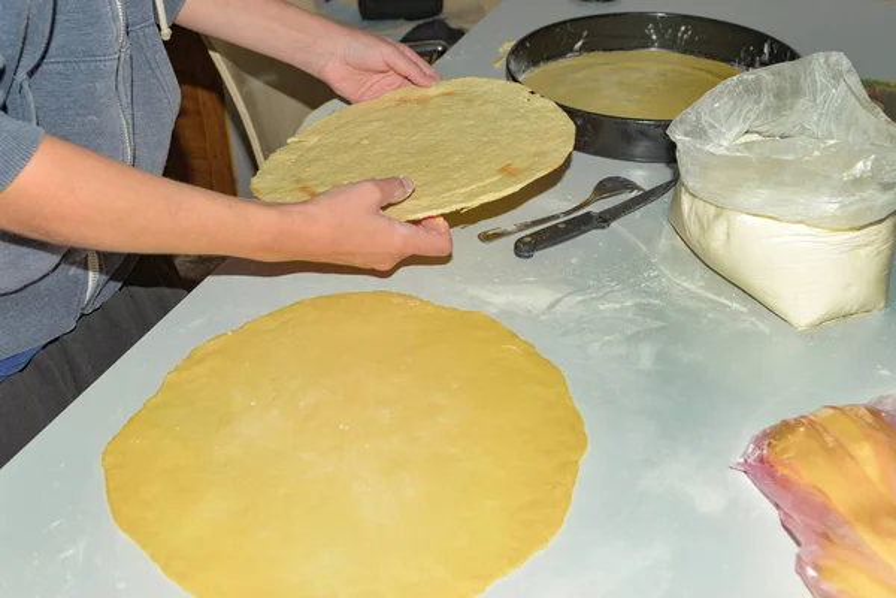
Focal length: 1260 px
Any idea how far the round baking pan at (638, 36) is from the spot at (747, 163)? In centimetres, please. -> 37.3 centimetres
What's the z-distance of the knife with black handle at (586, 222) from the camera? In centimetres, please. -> 101.9 centimetres
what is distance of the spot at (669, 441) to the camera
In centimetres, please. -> 85.0 centimetres
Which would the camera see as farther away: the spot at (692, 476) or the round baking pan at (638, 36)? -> the round baking pan at (638, 36)
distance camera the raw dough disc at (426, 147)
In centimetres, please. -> 105.2 centimetres
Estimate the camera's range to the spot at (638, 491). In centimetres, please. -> 82.2 centimetres
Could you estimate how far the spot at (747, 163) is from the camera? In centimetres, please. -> 95.4 centimetres
